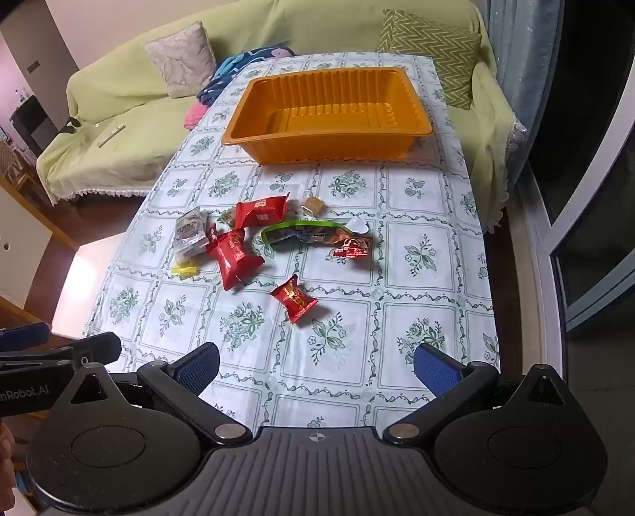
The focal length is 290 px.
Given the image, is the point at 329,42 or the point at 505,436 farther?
the point at 329,42

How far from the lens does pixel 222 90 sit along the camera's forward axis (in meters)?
0.96

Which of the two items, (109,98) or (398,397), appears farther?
(109,98)

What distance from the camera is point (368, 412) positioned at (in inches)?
9.25

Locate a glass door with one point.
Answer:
[587,222]

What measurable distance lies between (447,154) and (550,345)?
908 mm

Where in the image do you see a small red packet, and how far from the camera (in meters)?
(295, 298), 0.282 meters

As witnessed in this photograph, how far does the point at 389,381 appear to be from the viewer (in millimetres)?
246

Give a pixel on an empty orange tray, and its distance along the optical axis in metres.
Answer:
(326, 115), 0.457 metres

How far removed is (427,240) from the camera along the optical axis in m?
0.32

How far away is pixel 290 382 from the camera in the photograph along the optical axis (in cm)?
25.7

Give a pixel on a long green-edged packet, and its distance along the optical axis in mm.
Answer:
(313, 234), 312 mm

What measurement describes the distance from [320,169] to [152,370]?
1.175ft

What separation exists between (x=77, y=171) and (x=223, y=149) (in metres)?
1.68

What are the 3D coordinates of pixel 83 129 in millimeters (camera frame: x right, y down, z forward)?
(-1832, -1135, 1571)

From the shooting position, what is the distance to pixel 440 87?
1.640ft

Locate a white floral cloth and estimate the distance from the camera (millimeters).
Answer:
(417, 254), 309 millimeters

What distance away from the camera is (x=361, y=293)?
0.965 ft

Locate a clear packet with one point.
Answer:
[191,234]

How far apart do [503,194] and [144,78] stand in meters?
2.06

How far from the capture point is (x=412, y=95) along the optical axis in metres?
0.36

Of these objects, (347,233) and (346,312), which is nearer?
(346,312)

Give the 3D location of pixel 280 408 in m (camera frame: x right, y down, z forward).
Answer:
(-0.033, 0.120, 0.246)
